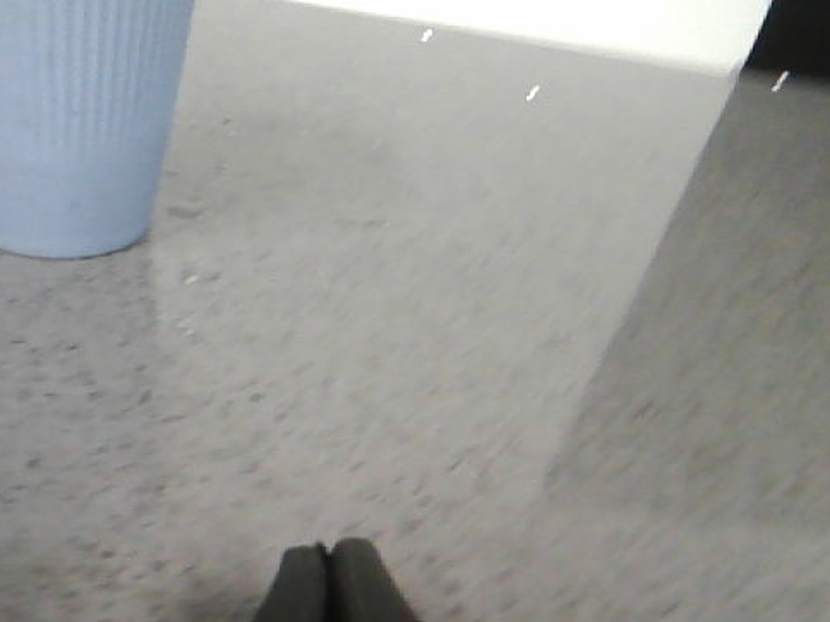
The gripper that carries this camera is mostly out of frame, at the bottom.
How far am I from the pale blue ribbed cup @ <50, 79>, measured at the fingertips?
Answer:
That's about 14.8 cm.
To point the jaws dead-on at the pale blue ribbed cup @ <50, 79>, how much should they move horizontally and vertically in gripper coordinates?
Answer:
You'd move 6.7 cm left and 6.7 cm up.
